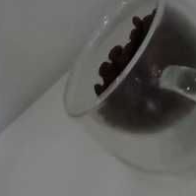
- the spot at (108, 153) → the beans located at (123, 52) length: 6.1 inches
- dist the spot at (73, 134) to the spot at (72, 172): 2.1 inches
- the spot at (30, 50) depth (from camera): 25.4 inches
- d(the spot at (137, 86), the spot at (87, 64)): 2.6 inches
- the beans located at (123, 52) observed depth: 12.2 inches
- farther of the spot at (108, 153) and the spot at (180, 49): The spot at (108, 153)
